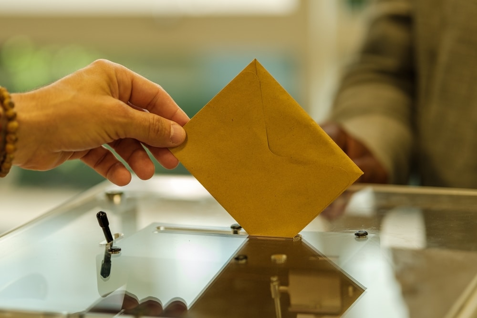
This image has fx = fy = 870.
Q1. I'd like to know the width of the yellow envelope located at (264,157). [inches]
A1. 5.5 inches.

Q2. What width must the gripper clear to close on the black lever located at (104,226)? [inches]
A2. 0.3 inches.

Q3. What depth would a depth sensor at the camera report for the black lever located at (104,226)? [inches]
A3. 30.7 inches.

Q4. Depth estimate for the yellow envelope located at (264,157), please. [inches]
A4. 30.4 inches.

